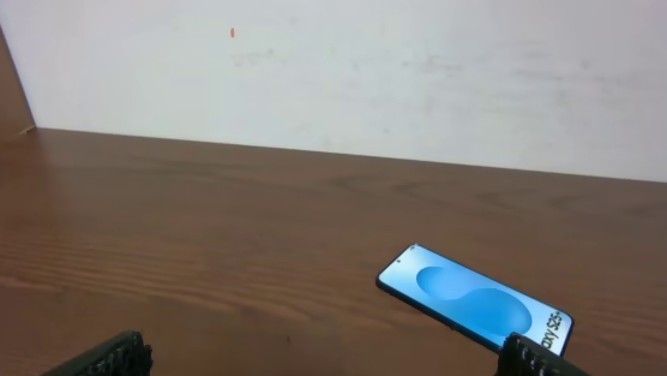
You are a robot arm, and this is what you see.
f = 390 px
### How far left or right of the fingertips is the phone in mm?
127 right

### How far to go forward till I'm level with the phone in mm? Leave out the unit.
197

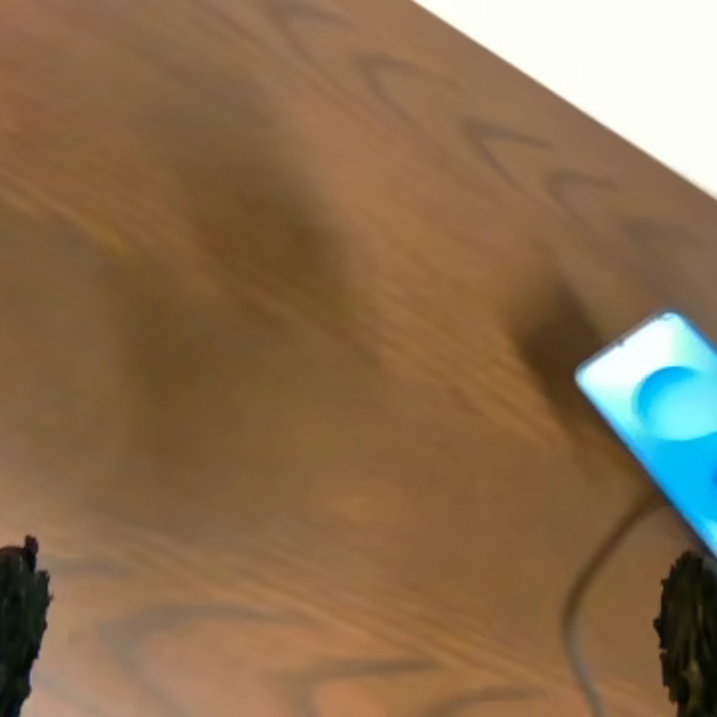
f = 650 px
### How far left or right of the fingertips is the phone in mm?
187 right

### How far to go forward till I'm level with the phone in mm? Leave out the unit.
233

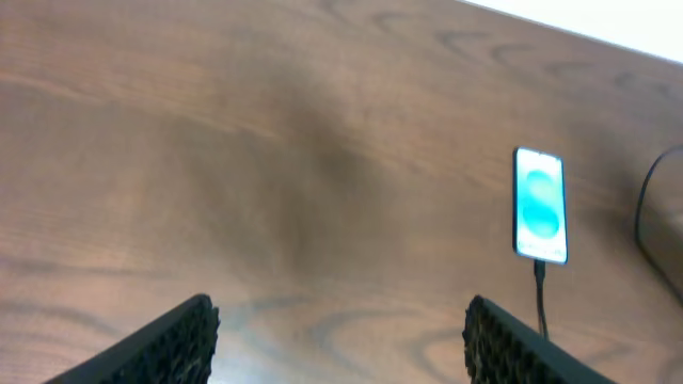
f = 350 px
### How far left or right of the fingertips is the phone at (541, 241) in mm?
261 right

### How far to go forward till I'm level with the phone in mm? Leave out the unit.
311

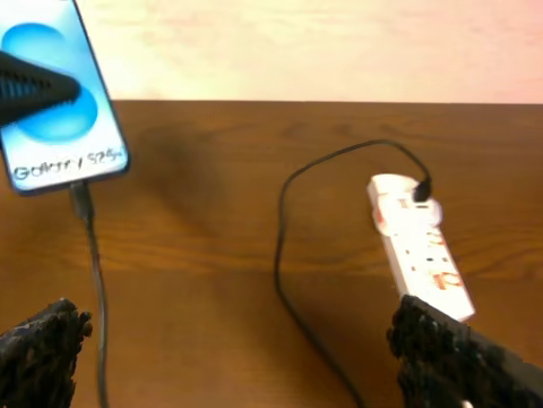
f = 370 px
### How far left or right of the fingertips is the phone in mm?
108 left

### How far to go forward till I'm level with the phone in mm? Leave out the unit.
157

